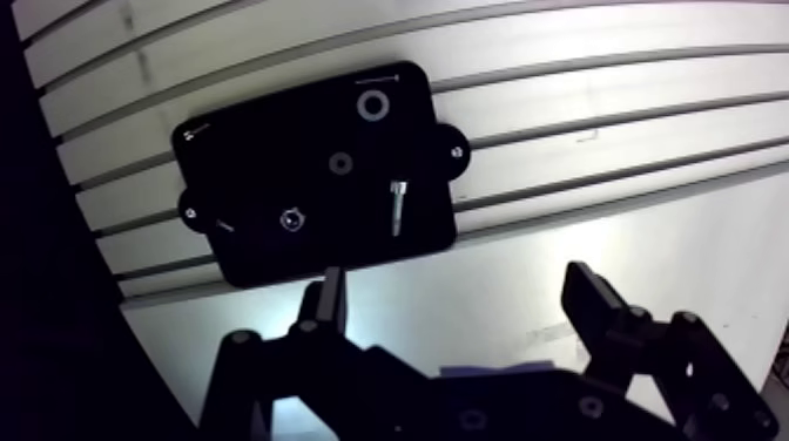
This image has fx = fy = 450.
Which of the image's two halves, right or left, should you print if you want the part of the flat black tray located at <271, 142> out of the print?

Right.

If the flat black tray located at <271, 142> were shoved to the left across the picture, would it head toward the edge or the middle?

The edge.

